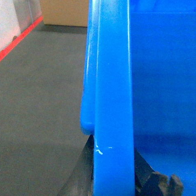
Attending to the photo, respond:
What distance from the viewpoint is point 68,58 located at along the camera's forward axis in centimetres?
77.6

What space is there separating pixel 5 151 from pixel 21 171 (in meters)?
0.075

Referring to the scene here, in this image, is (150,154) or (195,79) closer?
(150,154)

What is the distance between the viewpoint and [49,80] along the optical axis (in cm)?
63.4

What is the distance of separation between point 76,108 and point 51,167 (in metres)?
0.198

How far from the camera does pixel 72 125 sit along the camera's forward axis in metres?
0.457

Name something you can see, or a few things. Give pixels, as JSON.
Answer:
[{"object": "brown cardboard carton", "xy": [65, 12]}]

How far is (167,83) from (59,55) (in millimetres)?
648

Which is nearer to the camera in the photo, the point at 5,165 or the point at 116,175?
the point at 116,175

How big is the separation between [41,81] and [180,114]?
1.695 ft

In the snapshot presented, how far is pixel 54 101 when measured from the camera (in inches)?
21.04

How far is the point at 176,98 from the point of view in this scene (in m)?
0.241

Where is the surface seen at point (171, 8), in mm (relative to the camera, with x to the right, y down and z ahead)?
(112, -137, 259)

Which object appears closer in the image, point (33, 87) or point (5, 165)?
point (5, 165)

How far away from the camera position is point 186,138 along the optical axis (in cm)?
22.6

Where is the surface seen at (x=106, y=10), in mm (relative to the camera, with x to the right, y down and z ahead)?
(4, -44, 84)

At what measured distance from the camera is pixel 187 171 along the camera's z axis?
0.209 metres

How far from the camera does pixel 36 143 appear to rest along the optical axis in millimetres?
406
